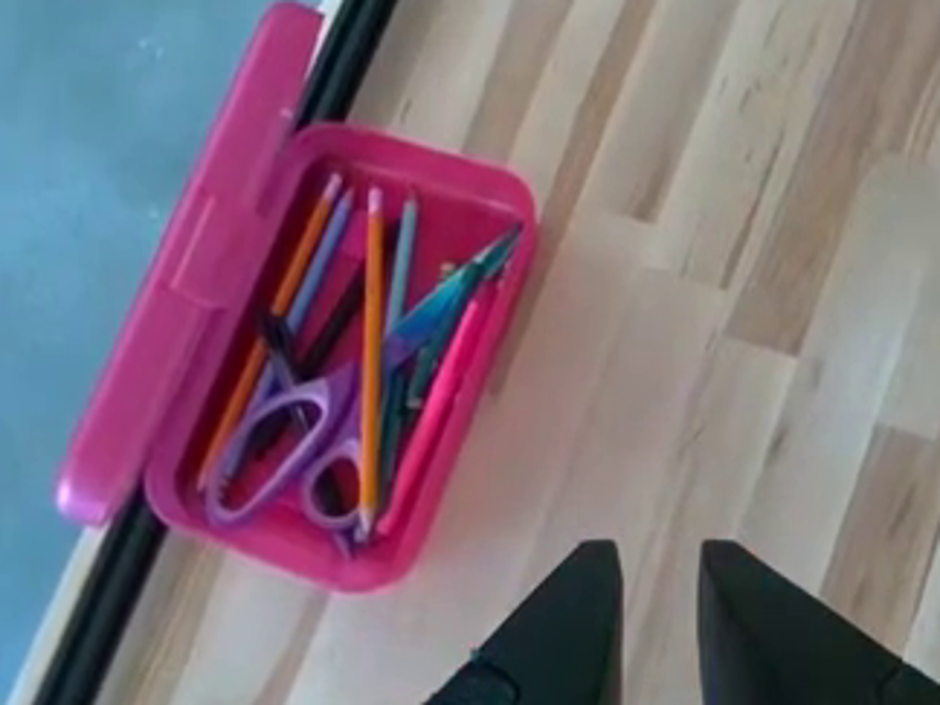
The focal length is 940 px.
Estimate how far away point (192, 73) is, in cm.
152.5
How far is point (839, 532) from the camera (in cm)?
44.3
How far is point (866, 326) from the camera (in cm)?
46.1
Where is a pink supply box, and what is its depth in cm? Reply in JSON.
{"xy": [250, 192], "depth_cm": 35.5}
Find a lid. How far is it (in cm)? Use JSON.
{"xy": [201, 274], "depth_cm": 33.7}
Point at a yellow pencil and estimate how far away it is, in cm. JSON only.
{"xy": [375, 242], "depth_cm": 48.5}
